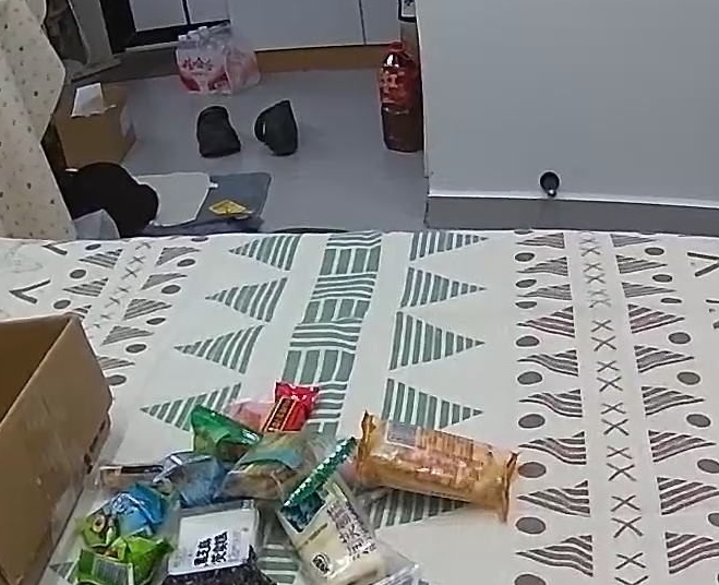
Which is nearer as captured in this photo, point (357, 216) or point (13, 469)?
point (13, 469)

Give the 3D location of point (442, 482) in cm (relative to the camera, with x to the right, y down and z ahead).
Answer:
(5.1, 11.3, 48.0)

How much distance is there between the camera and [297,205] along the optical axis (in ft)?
6.454

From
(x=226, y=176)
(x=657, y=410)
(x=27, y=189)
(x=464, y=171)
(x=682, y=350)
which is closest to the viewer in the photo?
(x=657, y=410)

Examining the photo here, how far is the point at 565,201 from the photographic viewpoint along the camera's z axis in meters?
1.741

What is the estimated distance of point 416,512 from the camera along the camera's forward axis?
0.492 metres

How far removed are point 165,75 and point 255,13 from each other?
0.476 meters

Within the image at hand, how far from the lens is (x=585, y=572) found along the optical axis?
43.9 cm

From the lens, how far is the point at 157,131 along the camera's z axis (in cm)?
254.0

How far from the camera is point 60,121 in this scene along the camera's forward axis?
2.244 meters

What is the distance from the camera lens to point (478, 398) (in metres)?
0.581

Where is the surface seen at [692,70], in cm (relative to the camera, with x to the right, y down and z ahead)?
(69.6, -47.3, 154.9)

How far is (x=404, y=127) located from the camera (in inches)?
84.34

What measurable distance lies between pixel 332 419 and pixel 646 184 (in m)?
1.343

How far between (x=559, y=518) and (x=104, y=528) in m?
0.283

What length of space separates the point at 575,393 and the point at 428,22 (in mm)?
1202

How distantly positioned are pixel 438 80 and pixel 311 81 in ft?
3.955

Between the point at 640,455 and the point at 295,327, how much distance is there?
305 millimetres

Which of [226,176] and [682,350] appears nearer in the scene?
[682,350]

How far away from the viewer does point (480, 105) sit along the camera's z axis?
5.523ft

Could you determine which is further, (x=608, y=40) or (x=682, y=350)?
(x=608, y=40)

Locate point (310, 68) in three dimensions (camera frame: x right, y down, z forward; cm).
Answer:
(-16.1, -82.6, 291.5)

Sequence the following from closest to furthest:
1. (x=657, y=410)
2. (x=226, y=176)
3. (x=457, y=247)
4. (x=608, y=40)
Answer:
(x=657, y=410) → (x=457, y=247) → (x=608, y=40) → (x=226, y=176)
